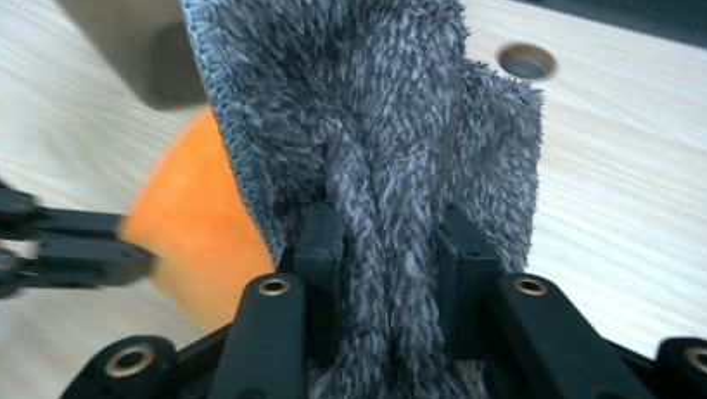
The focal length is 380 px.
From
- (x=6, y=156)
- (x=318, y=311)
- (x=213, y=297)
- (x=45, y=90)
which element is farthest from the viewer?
(x=45, y=90)

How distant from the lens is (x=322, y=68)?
9.4 centimetres

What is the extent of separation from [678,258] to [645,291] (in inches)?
1.36

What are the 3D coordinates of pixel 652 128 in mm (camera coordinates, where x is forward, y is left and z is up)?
(283, -224, 53)

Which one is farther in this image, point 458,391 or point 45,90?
point 45,90

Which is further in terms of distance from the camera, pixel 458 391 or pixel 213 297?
pixel 213 297

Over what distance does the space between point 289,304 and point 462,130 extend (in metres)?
0.079

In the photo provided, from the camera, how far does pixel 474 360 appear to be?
0.079 m

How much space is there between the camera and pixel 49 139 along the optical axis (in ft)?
0.960

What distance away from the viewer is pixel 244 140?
8.7 centimetres

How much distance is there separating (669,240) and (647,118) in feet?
0.344

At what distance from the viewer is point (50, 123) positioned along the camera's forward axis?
301 millimetres

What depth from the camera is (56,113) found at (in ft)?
1.008

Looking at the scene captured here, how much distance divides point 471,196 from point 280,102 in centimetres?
6.6

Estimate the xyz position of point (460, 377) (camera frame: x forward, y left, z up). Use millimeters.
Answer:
(81, -23, -39)

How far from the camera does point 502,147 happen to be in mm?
125

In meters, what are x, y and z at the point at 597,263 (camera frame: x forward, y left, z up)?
(0.229, -0.149, -0.039)

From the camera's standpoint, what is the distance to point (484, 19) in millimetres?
356

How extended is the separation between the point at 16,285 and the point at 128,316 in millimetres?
103

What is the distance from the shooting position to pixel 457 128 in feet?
0.369

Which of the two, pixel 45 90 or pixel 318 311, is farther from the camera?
pixel 45 90

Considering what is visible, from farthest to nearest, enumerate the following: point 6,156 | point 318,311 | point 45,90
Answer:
point 45,90 > point 6,156 > point 318,311

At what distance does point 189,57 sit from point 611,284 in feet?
1.021
